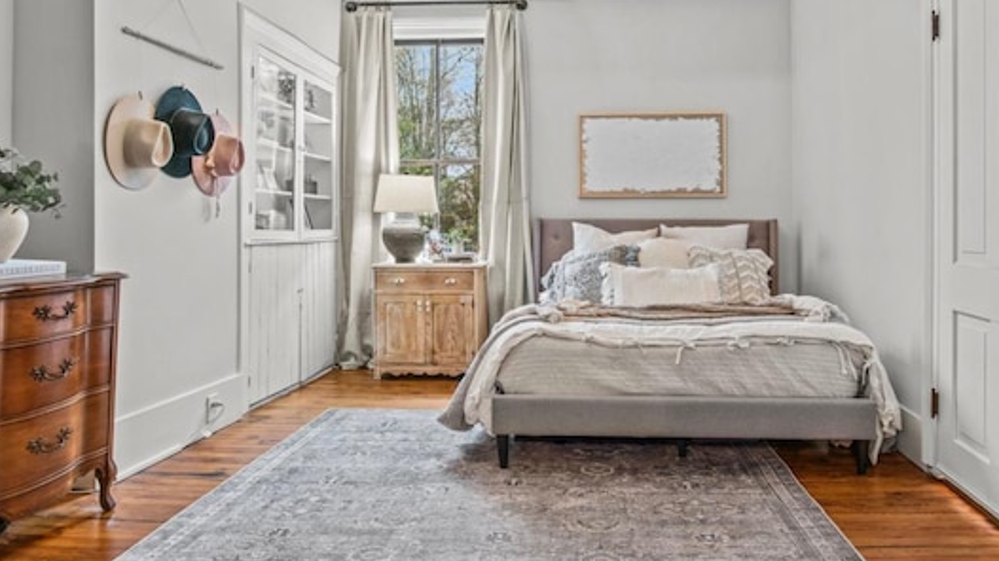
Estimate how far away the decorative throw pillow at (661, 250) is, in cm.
443.0
